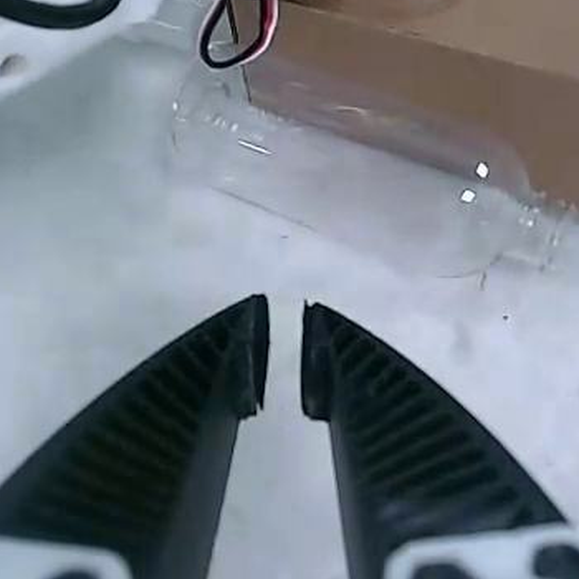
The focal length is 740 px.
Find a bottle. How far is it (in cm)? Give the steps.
Pixel: (334, 156)
Opposite edges: (175, 105), (557, 240)
Size in the image = √((557 − 175)² + (240 − 105)²) = 405 px
Real size ≈ 13.0 cm
Distance = focal length × real size ÷ size in the image = 740 × 13.0 ÷ 405 = 23.8 cm
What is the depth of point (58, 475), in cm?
9.3
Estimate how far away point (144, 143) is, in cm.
24.2
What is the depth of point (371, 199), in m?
0.224
